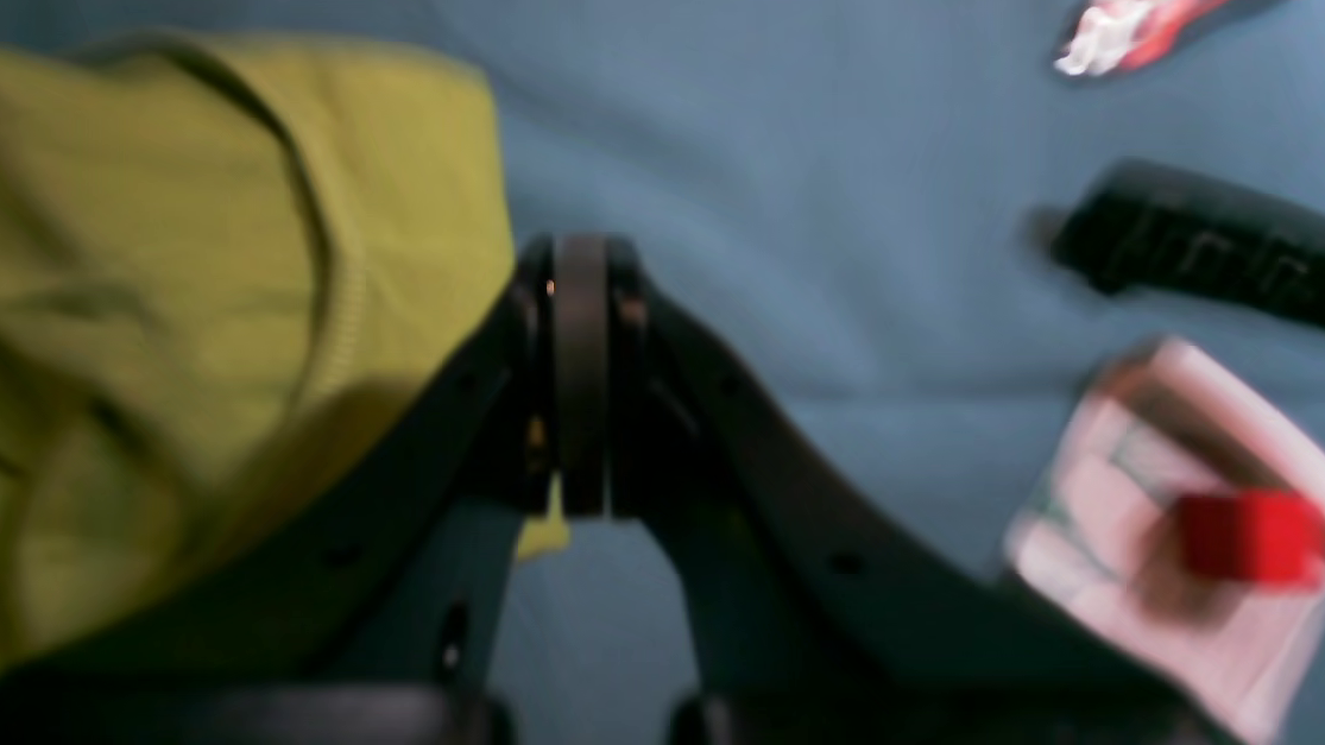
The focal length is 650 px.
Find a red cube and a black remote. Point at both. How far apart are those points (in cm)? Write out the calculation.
Red cube: at (1256, 529), depth ≈ 19.7 cm
Black remote: at (1172, 229), depth ≈ 22.2 cm
Difference in the image plane ≈ 9.5 cm
Depth difference = 22.2 - 19.7 = 2.5 cm
Distance = √(difference in the image plane² + depth difference²) = √(9.5² + 2.5²) = 9.8 cm
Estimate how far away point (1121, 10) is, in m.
0.263
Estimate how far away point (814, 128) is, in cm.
24.5
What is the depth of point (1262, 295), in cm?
23.0
